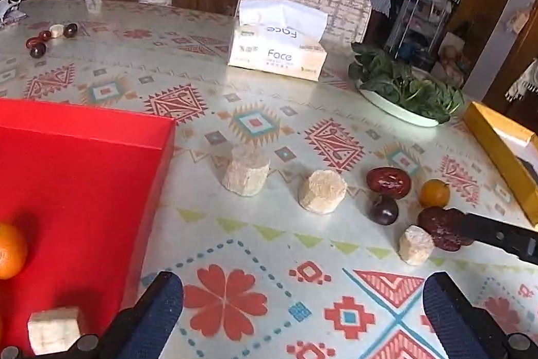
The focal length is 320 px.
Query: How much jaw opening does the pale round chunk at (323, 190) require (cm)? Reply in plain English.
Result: About 3 cm, judging by the image.
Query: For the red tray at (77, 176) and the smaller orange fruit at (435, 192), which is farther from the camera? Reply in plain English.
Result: The smaller orange fruit is further.
